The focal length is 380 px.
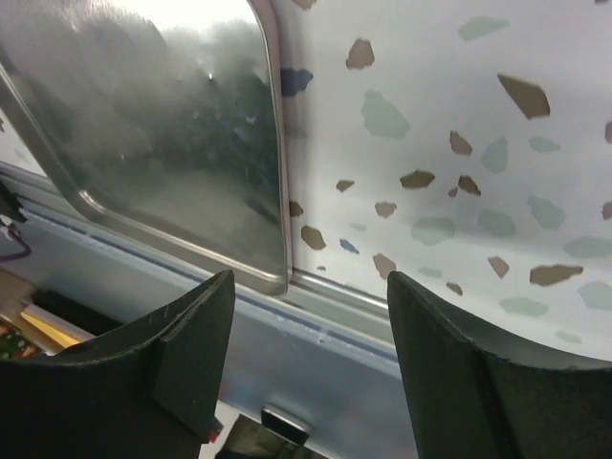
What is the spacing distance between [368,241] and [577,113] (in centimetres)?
10.0

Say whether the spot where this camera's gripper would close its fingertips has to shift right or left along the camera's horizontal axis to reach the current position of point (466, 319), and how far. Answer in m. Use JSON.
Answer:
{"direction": "right", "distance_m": 0.040}

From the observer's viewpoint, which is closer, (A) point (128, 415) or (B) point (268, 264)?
(A) point (128, 415)

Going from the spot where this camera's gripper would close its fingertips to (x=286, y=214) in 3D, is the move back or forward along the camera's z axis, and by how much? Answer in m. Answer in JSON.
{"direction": "forward", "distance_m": 0.041}

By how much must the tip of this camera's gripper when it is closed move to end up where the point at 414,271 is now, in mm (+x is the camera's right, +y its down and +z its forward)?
(51, 0, 36)

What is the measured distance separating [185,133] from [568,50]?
0.153m

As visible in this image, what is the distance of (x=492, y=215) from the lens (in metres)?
0.142

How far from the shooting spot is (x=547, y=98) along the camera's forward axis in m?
0.105

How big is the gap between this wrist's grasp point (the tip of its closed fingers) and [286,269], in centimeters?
7.9

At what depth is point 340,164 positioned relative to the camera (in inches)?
6.12

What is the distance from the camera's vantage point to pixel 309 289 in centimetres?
24.4

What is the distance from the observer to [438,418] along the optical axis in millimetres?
90

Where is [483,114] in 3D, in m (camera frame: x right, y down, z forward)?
(0.053, -0.037, 0.115)

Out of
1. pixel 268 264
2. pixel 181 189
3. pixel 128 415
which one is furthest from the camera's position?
pixel 268 264

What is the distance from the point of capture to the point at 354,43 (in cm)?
11.6

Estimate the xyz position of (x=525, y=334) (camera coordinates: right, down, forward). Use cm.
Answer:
(10.5, 4.9, 18.4)

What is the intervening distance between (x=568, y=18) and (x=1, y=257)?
748 mm

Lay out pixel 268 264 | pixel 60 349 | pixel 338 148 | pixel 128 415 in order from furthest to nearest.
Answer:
1. pixel 60 349
2. pixel 268 264
3. pixel 338 148
4. pixel 128 415

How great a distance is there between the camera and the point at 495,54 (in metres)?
0.102

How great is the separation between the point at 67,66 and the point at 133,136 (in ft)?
0.140

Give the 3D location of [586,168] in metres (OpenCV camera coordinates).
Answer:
(0.084, -0.020, 0.114)

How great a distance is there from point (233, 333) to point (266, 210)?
0.207 meters

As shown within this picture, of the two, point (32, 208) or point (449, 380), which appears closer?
point (449, 380)

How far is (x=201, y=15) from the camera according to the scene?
13.0 cm

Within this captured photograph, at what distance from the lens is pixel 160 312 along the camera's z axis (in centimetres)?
10.1

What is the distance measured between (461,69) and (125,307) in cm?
48.1

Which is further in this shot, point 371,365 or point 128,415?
point 371,365
